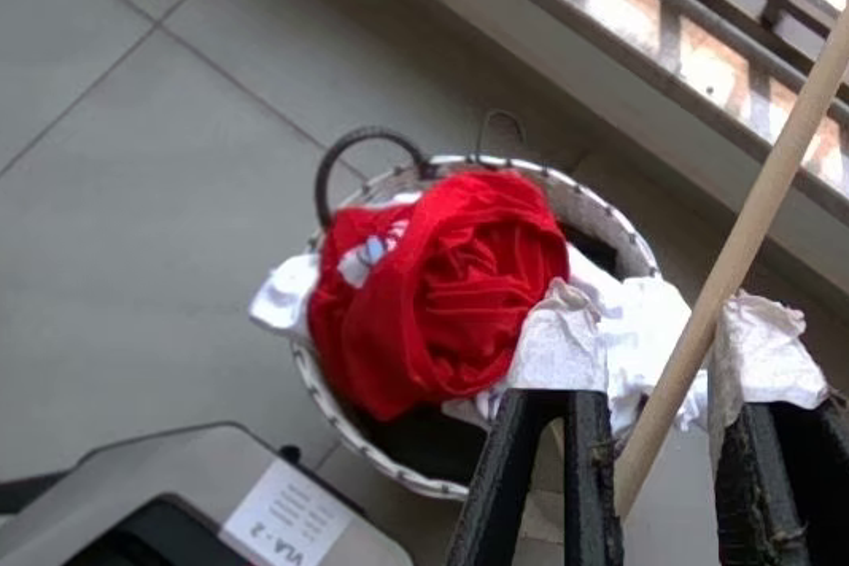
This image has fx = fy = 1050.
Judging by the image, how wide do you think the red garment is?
Best guess: 179 mm.
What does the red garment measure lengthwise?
Around 254 mm long.
